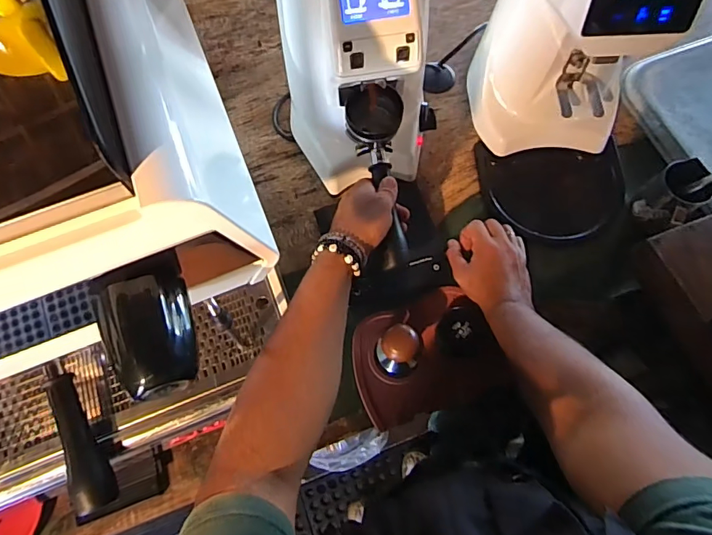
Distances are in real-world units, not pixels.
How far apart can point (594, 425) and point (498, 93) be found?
489 millimetres

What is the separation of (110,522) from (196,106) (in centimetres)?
53.8

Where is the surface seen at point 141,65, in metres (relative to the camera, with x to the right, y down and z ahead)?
(-0.114, -0.108, 0.244)

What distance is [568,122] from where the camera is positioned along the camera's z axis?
0.68m

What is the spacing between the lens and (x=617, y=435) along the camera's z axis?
344 millimetres

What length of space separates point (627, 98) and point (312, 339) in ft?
2.17

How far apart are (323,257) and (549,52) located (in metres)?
0.41

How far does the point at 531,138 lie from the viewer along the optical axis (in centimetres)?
68.9

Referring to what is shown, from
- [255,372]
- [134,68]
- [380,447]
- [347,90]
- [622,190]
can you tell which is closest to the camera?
[134,68]

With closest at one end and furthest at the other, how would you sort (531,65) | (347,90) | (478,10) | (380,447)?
(347,90) < (531,65) < (478,10) < (380,447)

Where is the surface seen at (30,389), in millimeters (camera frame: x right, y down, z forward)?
(-354, 132, 498)

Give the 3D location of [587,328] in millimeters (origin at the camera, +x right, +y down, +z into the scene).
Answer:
(318, 83, 627)

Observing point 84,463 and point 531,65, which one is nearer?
point 84,463

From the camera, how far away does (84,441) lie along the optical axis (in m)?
0.44

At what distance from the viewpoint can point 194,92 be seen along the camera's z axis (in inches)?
10.60

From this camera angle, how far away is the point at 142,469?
0.55 metres

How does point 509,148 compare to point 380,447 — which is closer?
point 509,148

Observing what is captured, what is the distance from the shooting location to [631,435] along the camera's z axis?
33.8 centimetres

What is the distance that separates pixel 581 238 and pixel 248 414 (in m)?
0.52

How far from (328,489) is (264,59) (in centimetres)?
114.1

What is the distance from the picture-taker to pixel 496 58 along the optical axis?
2.141 ft

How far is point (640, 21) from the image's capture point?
0.47 m
